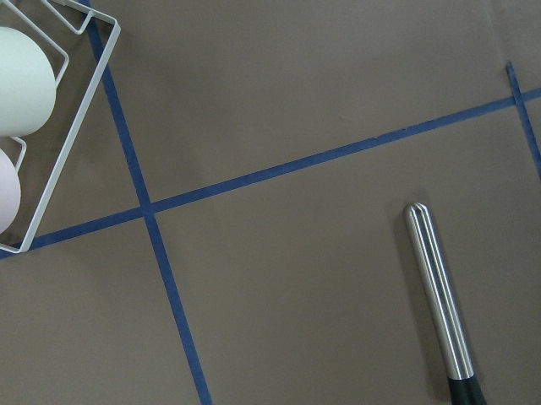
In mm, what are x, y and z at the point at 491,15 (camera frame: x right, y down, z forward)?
(238, -204, 421)

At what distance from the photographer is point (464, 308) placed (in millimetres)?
403

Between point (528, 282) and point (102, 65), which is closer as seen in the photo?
point (102, 65)

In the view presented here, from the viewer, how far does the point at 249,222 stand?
0.379 meters

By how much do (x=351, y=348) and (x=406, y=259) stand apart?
0.343ft

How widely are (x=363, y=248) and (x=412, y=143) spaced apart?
0.120 meters

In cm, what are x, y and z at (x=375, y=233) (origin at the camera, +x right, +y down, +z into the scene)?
(10.5, 2.9, 39.4)

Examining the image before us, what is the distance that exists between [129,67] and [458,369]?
1.421 ft

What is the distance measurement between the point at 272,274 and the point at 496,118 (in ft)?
0.946

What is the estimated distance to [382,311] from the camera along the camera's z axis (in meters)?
0.392

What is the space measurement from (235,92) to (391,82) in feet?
0.527

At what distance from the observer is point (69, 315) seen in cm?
35.5

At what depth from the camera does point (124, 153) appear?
0.367 metres

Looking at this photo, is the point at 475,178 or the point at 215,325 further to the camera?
the point at 475,178

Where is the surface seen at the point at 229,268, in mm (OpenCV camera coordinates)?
(-39, 61, 375)

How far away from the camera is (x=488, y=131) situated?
0.414 meters

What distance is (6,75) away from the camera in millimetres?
242

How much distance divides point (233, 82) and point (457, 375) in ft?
1.189

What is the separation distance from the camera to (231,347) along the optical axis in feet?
1.220

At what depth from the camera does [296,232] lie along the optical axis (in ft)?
1.261
